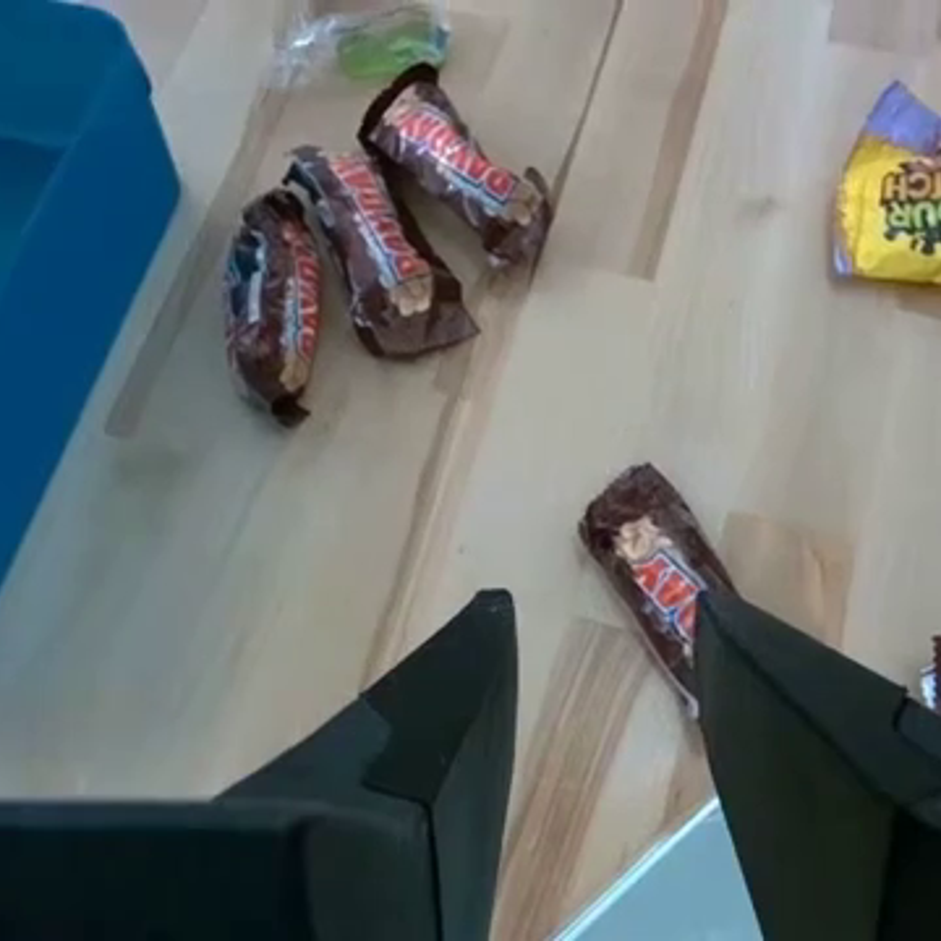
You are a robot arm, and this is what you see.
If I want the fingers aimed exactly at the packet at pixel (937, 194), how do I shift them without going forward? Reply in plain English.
Move the gripper 13.6 centimeters to the right and 4.8 centimeters up.
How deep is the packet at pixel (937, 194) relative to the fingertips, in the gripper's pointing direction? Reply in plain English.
Estimated 22.4 centimeters.
